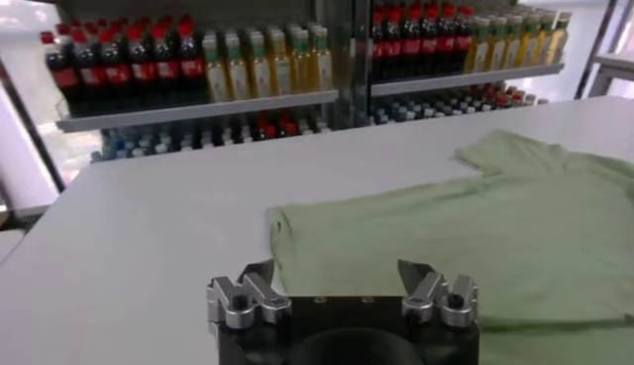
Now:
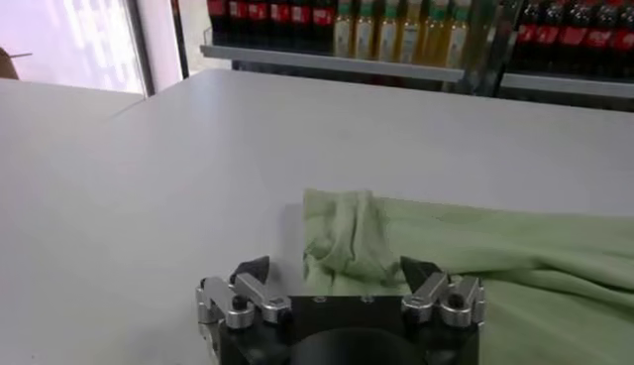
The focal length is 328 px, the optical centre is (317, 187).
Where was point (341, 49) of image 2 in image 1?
[219, 94]
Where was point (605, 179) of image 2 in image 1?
[484, 187]
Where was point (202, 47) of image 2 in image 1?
[59, 123]
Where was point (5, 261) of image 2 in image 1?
out of view
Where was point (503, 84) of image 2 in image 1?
[373, 94]
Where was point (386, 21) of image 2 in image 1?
[257, 60]
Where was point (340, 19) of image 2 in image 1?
[211, 66]
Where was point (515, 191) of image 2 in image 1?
[431, 225]
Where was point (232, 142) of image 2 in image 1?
[163, 261]
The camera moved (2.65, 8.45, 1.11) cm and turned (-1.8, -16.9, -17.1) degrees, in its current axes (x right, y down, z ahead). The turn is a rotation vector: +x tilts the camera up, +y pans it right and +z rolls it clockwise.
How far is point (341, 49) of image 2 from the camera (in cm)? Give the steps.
Match in image 1: (219, 94)
Lens distortion: small
Corrected for the turn = (219, 94) rotated by (1.8, 16.9, 17.1) degrees = (349, 76)
Shift in y = 76 - 49 = 27 px
Pixels from centre = 76 - 187 = -111 px
Depth = (focal length * move down - pixels from centre * move ahead) / shift = (328 * 8.45 - (-111) * 1.11) / 27 = (2771.6 - (-123.21)) / 27 = 2894.81 / 27 = 107.2 cm
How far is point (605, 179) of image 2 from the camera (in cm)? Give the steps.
Match in image 1: (484, 187)
Lens distortion: small
Corrected for the turn = (484, 187) rotated by (1.8, 16.9, 17.1) degrees = (622, 253)
Shift in y = 253 - 179 = 74 px
Pixels from centre = 253 - 187 = 66 px
Depth = (focal length * move down - pixels from centre * move ahead) / shift = (328 * 8.45 - 66 * 1.11) / 74 = (2771.6 - 73.26) / 74 = 2698.34 / 74 = 36.5 cm
